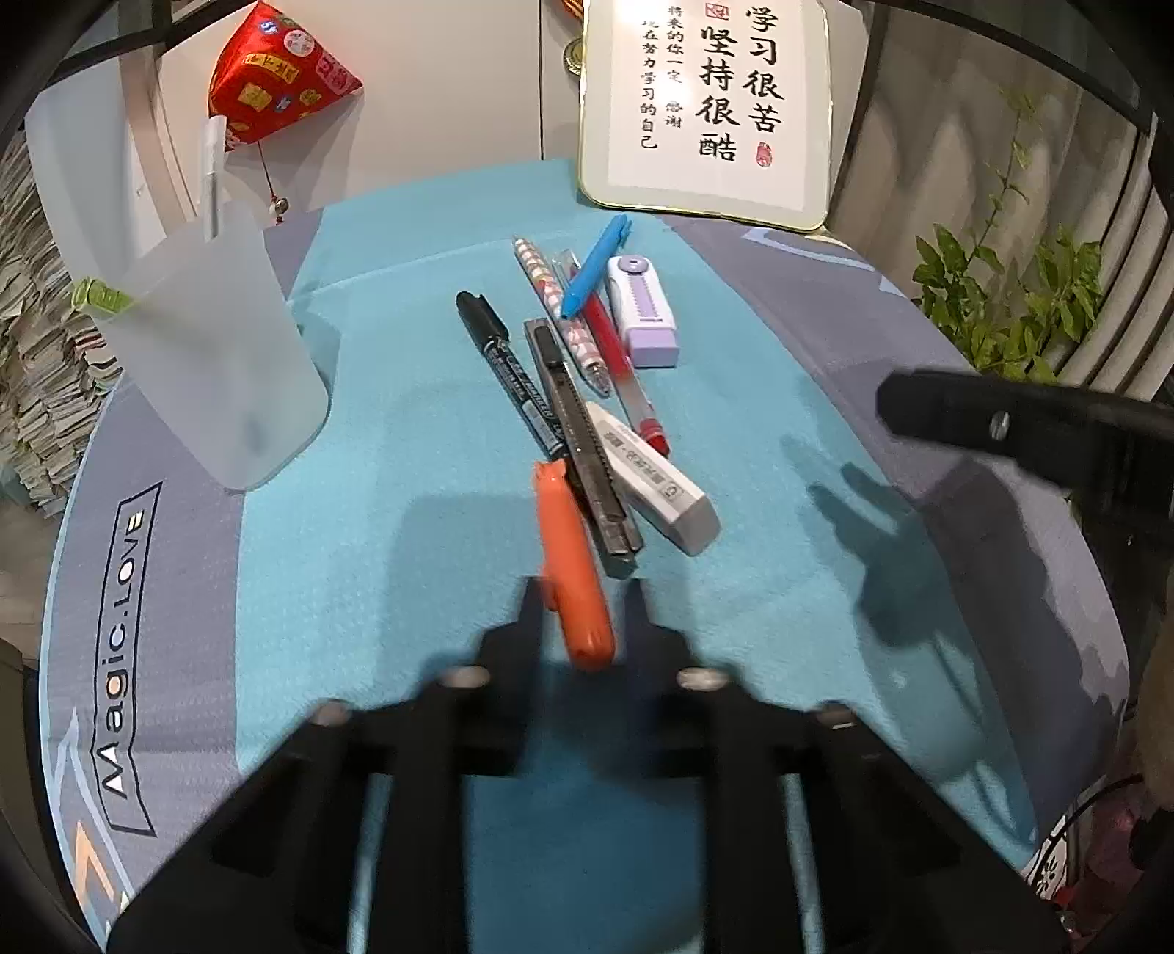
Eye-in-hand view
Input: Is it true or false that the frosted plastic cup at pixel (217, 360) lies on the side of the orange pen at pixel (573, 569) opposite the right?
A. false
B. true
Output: B. true
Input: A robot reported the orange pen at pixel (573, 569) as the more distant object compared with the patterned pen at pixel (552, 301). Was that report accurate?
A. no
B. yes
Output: A. no
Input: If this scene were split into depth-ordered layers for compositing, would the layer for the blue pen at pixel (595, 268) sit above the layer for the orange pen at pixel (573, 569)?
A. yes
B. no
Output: B. no
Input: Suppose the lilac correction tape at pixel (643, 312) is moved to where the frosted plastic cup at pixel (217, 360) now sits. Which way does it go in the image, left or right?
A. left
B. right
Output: A. left
